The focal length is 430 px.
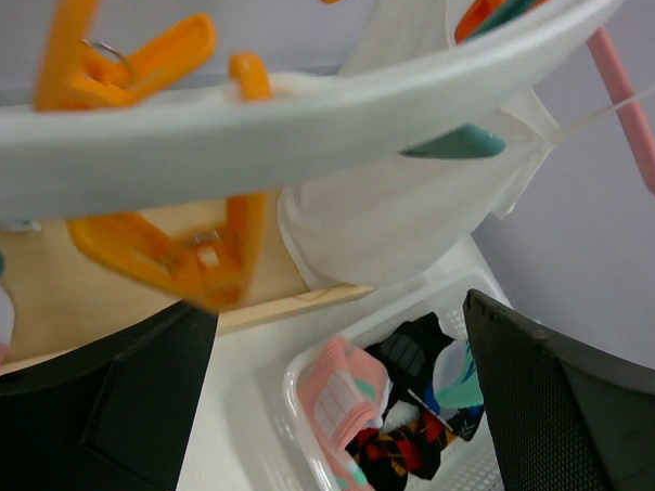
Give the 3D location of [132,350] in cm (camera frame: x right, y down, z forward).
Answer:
(-4.3, 2.3, 9.3)

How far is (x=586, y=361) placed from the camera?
0.272 feet

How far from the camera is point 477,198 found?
0.342m

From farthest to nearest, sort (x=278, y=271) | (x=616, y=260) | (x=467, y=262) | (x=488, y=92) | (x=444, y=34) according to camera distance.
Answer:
(x=467, y=262)
(x=616, y=260)
(x=278, y=271)
(x=444, y=34)
(x=488, y=92)

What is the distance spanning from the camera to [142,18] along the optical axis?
1.710ft

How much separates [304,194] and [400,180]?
194 millimetres

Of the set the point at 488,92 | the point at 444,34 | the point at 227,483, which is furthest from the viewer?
the point at 227,483

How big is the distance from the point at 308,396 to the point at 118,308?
0.233 m

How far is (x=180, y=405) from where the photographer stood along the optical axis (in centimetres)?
11.8

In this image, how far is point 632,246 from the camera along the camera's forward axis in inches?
23.38

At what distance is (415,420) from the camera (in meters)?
0.560

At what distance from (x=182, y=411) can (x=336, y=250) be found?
39.5 centimetres

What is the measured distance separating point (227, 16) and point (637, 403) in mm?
646

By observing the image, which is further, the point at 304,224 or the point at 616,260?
the point at 616,260

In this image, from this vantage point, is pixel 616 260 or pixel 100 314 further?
pixel 616 260

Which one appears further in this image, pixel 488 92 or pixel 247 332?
pixel 247 332

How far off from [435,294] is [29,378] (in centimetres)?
51.6

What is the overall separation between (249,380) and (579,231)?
0.536 metres

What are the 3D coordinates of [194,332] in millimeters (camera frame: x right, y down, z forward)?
(-40, 26, 129)

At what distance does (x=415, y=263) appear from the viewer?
1.403ft

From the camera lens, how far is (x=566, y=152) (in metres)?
0.628

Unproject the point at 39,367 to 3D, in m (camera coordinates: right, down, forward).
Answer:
(-0.057, 0.024, 0.083)

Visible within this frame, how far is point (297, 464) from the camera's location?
48.6 cm
